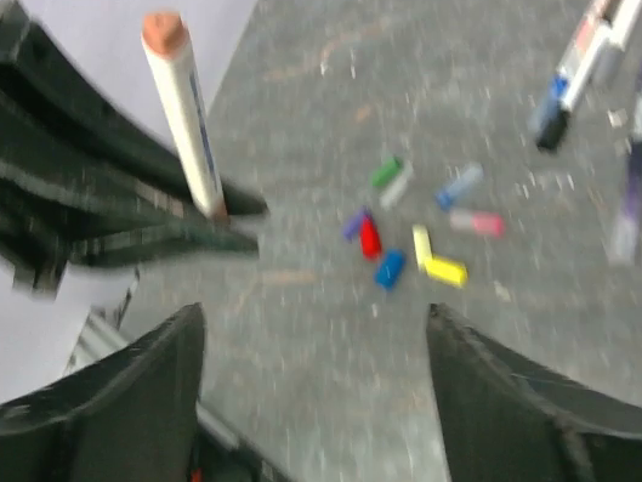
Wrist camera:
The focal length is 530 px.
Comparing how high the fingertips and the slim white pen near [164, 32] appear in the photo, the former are lower.
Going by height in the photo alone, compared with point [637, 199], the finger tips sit lower.
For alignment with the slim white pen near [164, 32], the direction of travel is left.
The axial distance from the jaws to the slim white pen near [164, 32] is 5 centimeters.
